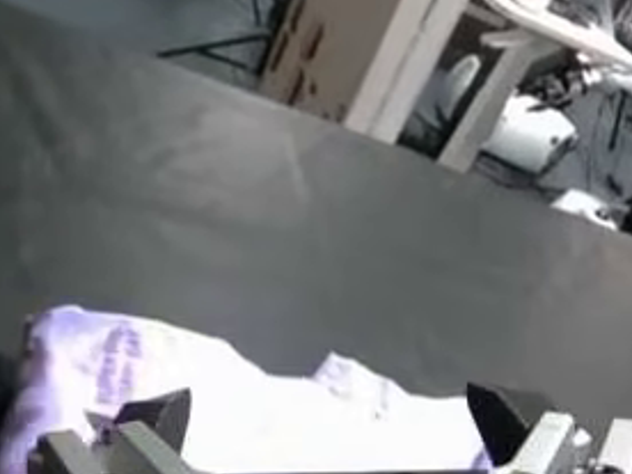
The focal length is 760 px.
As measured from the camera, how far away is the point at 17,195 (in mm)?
398

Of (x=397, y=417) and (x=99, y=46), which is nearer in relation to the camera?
(x=397, y=417)

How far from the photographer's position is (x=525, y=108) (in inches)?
118.13

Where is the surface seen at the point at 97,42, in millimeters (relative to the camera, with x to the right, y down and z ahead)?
(-167, -148, 567)

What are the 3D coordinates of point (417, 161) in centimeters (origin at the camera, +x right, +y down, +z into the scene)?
(8.8, -6.6, 65.4)

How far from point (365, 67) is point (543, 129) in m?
1.88

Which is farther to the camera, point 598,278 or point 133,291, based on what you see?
point 598,278

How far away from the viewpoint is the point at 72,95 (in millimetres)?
496

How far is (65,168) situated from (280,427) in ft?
0.67

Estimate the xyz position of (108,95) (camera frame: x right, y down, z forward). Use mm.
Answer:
(-143, -98, 516)

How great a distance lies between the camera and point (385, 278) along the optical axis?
0.49 metres

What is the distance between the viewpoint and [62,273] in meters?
0.37

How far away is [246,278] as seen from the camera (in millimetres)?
428

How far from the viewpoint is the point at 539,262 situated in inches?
23.98

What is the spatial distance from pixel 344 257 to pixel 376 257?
28 mm

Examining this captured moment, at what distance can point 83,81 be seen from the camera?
0.52 metres

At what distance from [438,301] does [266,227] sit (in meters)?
0.12

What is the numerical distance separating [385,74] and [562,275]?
0.84 metres

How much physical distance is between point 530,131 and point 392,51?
6.045ft

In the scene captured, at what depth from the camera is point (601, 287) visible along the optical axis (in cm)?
62.3
